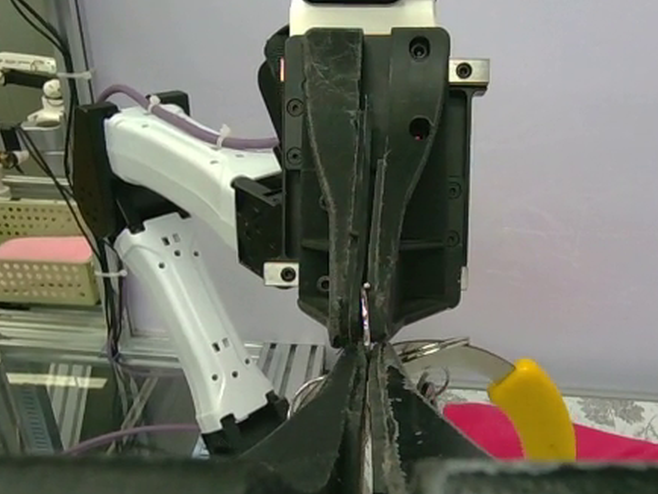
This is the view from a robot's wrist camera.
1. What is the Euclidean distance between pixel 109,412 and pixel 535,209? In m, please.
0.600
2. I want to know how far pixel 490,285 is from pixel 146,226. In m, please.
0.472
3. Is pixel 490,285 nearer the camera than pixel 146,226, or is it the reverse?
pixel 146,226
4. What's the depth of pixel 561,229 in this frame? In m, please.
0.754
5. Find the distance between pixel 543,309 and the camera. In m, please.
0.808
6. Could you tell me how far apart pixel 8,137 and pixel 543,309 really are? In m, please.
0.715
